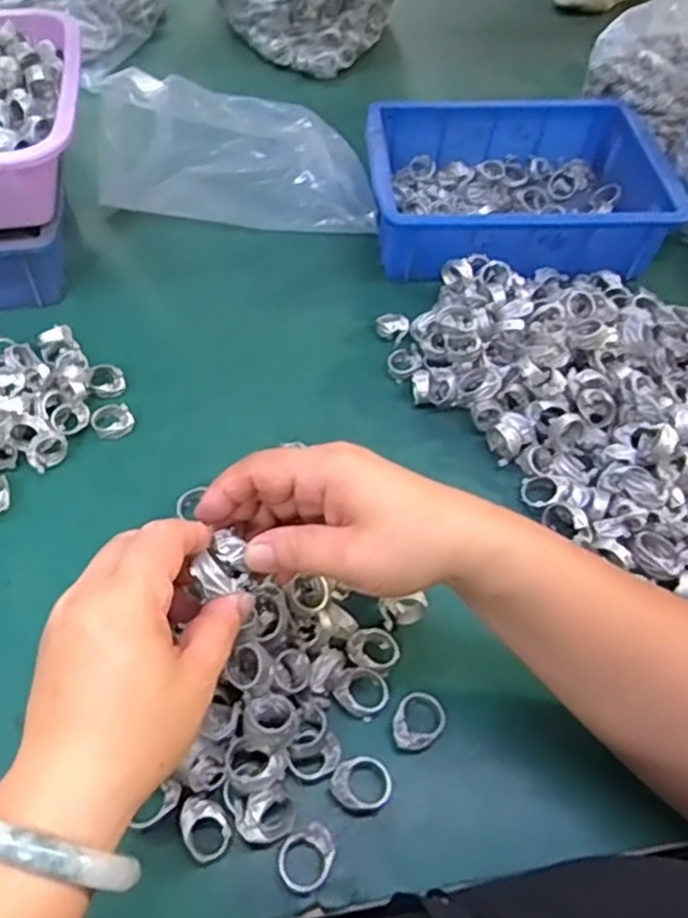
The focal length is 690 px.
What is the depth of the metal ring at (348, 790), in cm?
35.7
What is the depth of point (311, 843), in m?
0.331
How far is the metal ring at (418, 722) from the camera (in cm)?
37.7
